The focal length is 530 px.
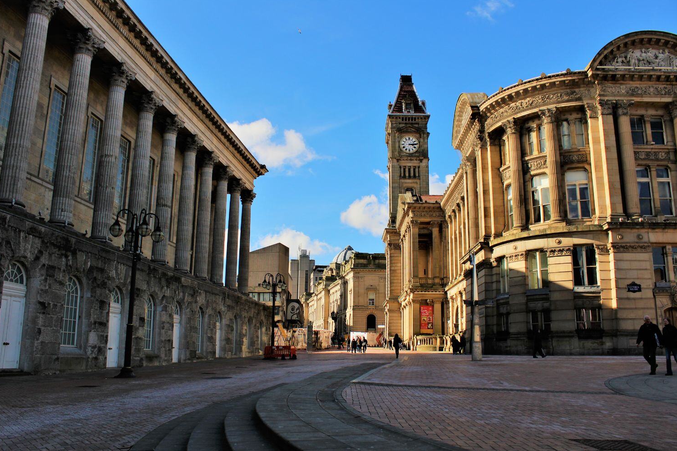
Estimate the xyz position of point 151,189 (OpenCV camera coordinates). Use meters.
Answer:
(-13.12, -2.54, 37.32)

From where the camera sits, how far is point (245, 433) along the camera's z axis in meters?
7.07

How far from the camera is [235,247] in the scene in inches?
1952

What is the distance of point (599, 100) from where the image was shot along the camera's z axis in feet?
116

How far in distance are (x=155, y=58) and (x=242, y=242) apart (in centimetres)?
2382

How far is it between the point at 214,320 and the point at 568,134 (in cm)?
2840

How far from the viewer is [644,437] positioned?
21.6ft

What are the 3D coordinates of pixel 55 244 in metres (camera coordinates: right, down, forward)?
(-10.83, 0.74, 20.28)

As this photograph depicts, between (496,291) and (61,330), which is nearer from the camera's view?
(61,330)

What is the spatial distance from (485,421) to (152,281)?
2450cm

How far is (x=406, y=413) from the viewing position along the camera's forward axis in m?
8.39

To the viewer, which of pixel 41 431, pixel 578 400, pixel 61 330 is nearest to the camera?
pixel 41 431

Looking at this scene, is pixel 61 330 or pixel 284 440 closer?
pixel 284 440

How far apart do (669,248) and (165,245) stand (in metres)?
31.7

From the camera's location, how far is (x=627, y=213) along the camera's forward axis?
34.2m

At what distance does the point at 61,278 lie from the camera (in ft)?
67.3

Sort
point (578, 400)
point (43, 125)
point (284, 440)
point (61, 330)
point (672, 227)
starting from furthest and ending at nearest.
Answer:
point (672, 227), point (43, 125), point (61, 330), point (578, 400), point (284, 440)

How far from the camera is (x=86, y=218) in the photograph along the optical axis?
1180 inches

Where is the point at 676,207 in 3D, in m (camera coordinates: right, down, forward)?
(21.97, -1.20, 34.59)

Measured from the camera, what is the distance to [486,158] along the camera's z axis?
4114cm

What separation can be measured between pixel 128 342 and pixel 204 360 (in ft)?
58.1

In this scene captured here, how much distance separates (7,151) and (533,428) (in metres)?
21.0

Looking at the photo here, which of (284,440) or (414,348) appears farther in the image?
(414,348)
